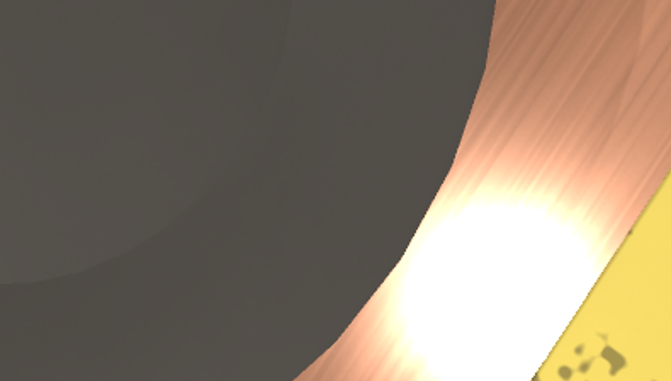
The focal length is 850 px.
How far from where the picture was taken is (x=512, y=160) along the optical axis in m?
0.180

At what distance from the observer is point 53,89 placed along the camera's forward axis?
0.697 ft

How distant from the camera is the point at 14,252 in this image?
207 mm

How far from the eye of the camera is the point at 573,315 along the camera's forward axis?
16.9cm

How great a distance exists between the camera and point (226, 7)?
203mm

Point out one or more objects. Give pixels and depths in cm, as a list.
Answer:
- plate (89, 150): 20.7 cm

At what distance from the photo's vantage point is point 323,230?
0.569 feet

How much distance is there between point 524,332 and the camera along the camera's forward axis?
0.563 ft
